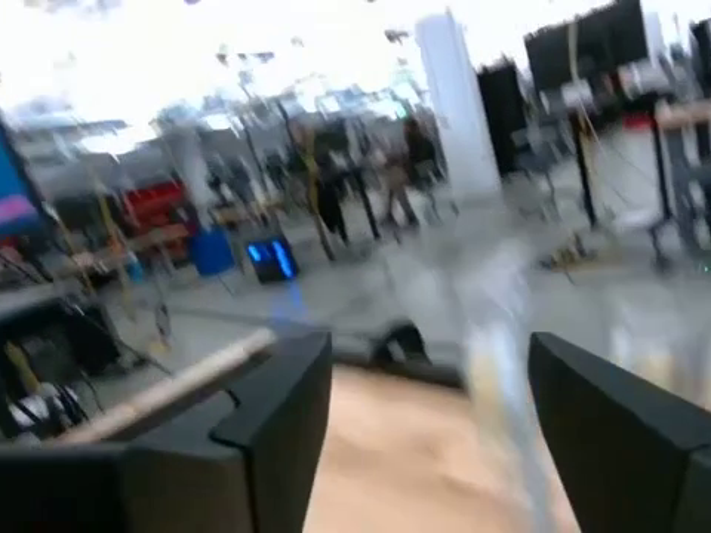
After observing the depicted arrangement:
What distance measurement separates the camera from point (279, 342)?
673 millimetres

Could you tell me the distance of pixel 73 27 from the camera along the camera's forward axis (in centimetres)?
502.3

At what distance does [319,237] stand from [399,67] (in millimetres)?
2198

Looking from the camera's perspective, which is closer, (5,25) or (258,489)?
(258,489)

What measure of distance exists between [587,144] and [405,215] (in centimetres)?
265.3

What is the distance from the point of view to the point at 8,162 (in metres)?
0.801

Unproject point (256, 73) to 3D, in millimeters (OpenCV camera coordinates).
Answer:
(-1109, -2199, 5539)

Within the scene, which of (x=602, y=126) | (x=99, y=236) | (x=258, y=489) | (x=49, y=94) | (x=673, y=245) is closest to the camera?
(x=258, y=489)

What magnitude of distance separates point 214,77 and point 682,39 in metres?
4.581

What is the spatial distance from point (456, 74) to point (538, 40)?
8.171 feet

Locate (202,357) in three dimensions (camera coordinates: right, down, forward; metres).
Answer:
(-1.099, 0.658, 3.543)

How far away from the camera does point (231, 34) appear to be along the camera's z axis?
5.391 meters

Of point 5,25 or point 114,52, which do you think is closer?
point 5,25

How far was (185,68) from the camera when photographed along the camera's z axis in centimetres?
549.0

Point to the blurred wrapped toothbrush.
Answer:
[492,393]

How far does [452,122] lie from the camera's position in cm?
575.7

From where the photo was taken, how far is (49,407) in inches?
50.80

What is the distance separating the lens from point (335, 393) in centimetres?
52.4
